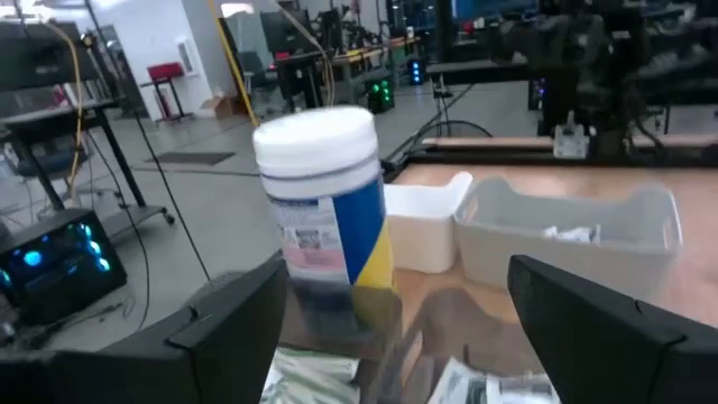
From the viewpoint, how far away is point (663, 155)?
0.597 m

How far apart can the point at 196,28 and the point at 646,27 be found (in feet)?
18.777

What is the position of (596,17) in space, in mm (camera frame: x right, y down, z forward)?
(324, -261, 497)

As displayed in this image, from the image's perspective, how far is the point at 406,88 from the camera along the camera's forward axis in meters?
4.927

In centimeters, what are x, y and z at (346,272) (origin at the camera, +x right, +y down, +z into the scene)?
(-1.4, 5.8, 31.7)

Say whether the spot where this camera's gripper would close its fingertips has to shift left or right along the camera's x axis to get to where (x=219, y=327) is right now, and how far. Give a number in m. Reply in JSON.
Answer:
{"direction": "left", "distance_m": 0.037}

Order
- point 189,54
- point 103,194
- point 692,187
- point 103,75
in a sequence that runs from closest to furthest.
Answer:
point 692,187 → point 103,75 → point 103,194 → point 189,54

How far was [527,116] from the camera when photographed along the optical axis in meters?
3.105

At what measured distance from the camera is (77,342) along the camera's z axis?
1.608m

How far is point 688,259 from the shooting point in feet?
1.286

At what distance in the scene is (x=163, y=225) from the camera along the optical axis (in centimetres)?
263.7

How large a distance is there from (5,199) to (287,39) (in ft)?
9.404

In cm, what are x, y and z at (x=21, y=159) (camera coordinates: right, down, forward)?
(-224.3, -30.4, 237.0)

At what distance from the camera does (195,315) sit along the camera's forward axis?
70 mm

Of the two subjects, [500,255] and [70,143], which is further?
[70,143]

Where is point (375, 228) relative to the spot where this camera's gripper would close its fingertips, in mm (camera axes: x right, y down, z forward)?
(1, 0, 208)

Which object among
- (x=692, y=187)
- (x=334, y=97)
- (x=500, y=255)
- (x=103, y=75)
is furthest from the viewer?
(x=334, y=97)

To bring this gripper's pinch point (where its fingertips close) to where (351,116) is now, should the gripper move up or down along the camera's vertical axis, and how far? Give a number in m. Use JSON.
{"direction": "up", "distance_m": 0.092}

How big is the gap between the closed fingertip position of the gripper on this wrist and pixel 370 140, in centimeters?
19.8

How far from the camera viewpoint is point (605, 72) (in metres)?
0.576

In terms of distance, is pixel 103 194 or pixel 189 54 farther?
pixel 189 54

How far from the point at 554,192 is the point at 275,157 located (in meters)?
0.482

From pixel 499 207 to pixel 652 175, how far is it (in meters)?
0.306

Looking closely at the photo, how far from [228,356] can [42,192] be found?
3.872 metres

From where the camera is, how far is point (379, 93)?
4281 mm

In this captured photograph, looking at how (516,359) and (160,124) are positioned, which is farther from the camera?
(160,124)

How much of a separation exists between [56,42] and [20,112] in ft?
1.771
